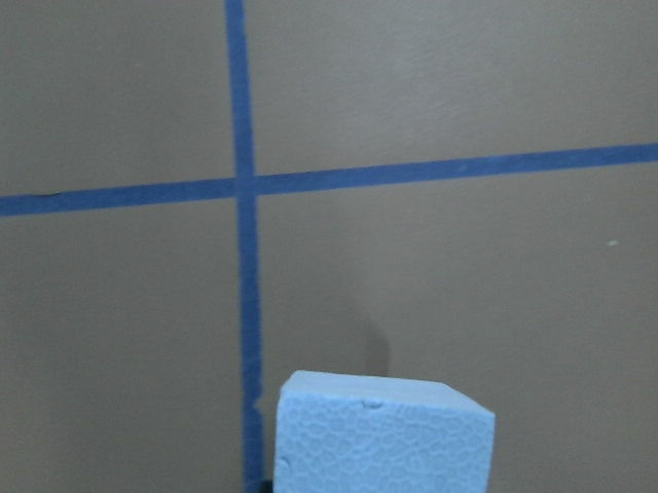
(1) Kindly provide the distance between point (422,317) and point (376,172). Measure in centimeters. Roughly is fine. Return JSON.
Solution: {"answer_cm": 7}
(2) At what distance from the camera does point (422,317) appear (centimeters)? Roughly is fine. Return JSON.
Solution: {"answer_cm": 23}
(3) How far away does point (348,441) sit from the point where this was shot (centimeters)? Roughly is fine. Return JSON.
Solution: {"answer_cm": 14}
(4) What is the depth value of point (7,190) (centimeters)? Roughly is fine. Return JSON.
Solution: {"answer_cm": 23}
